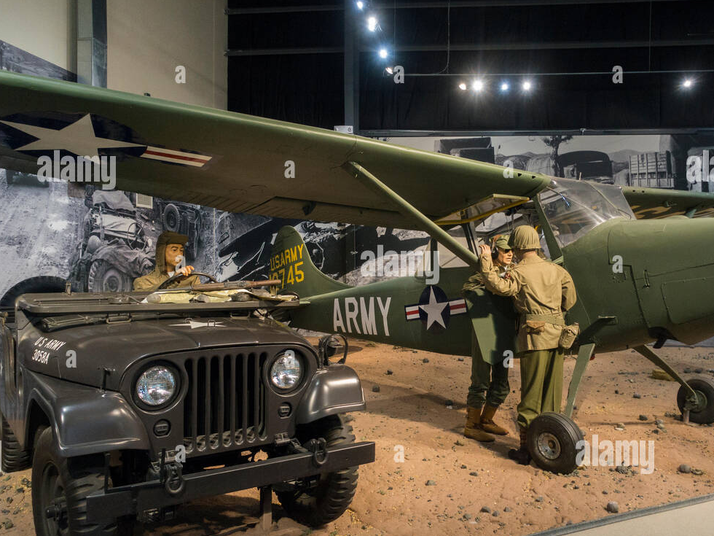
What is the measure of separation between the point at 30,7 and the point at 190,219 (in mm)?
3474

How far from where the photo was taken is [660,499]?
9.35 feet

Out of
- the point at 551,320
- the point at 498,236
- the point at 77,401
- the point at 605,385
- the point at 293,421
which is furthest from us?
the point at 605,385

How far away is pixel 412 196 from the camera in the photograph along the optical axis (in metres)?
5.08

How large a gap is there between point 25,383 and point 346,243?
752 centimetres

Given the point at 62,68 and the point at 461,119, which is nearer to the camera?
the point at 62,68

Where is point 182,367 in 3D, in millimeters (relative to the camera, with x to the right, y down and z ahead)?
(-728, 422, 2067)

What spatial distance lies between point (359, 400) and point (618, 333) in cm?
255

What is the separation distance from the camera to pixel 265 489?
2.43m

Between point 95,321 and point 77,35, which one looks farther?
point 77,35

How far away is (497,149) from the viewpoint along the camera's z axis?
9.13 metres

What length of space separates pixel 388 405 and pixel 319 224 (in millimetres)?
5086

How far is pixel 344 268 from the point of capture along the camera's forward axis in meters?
9.82

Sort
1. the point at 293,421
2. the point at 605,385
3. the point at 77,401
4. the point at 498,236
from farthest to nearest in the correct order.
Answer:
the point at 605,385, the point at 498,236, the point at 293,421, the point at 77,401

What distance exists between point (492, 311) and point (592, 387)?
2739 mm

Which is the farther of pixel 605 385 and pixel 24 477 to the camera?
pixel 605 385

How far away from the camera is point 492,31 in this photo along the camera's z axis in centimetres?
951

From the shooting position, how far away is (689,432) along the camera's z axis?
4.11m

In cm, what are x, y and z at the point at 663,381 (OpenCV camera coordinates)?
(419, 154, 608)

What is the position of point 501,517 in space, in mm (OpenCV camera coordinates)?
(874, 1502, 2719)

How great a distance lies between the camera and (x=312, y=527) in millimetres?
2606

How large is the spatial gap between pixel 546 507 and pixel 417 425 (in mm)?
1880

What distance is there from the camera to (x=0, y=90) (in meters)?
2.93
